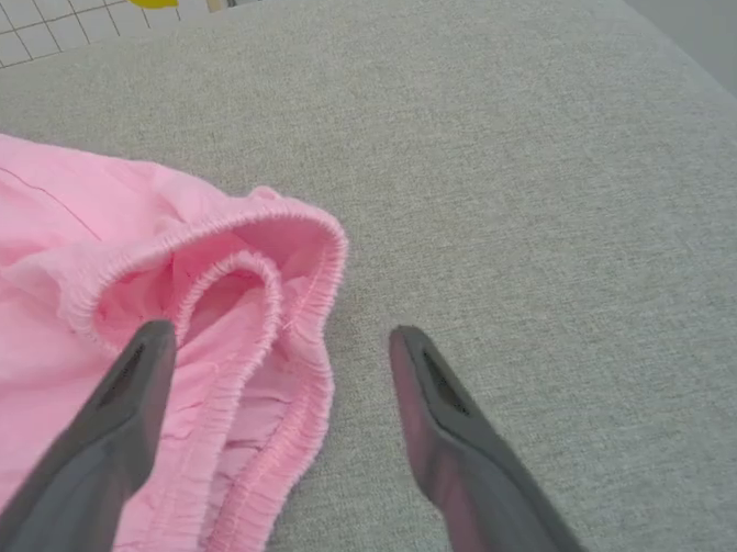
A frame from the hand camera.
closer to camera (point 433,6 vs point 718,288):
point 718,288
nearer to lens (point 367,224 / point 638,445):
point 638,445
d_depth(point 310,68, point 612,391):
104 millimeters
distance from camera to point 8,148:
194 millimeters
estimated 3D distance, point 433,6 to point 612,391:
244 millimeters
